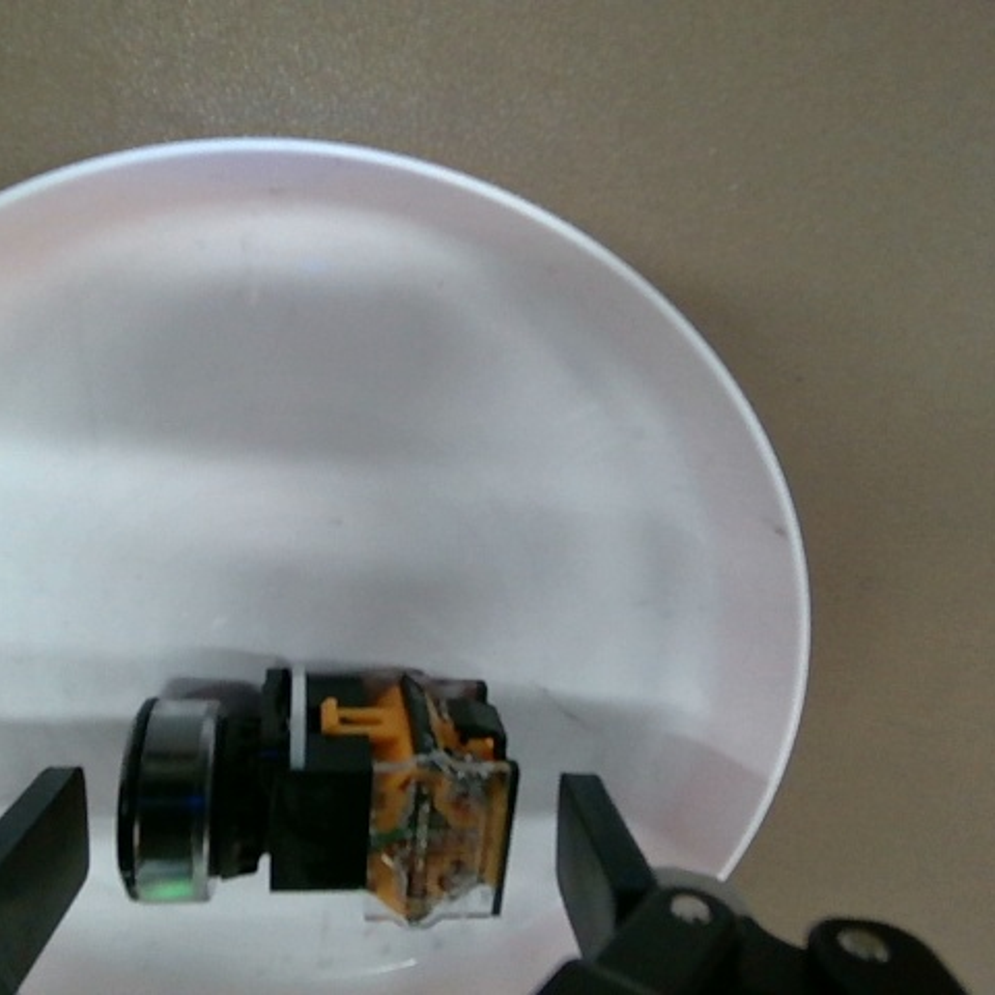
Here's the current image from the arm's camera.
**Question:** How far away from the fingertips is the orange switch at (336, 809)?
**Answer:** 31 millimetres.

